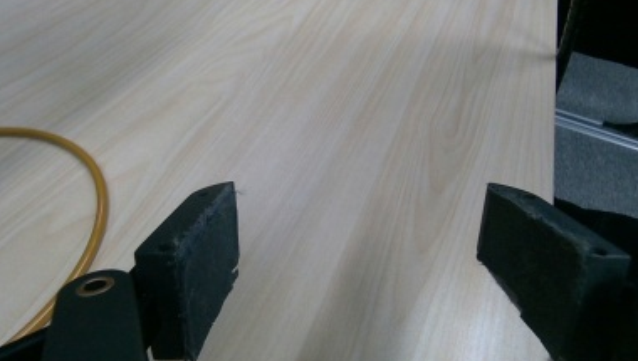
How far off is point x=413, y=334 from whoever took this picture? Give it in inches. 6.6 inches
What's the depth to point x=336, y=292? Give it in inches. 7.1 inches
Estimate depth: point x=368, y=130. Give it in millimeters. 250 millimeters
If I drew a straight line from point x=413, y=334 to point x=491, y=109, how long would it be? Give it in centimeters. 18.3 centimeters
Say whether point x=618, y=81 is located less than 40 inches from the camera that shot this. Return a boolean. false
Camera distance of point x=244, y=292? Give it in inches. 7.0 inches
